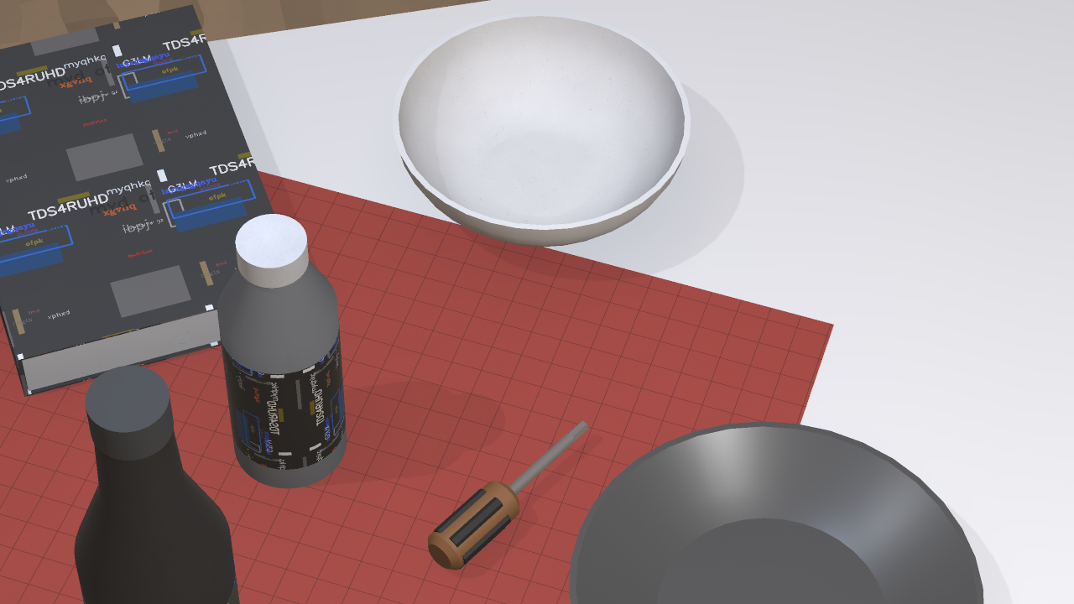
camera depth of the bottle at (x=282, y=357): 1.112 m
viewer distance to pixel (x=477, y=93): 1.324 m
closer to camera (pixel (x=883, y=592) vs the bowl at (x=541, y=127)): pixel (x=883, y=592)
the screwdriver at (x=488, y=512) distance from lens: 1.155 m
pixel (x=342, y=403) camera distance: 1.173 m
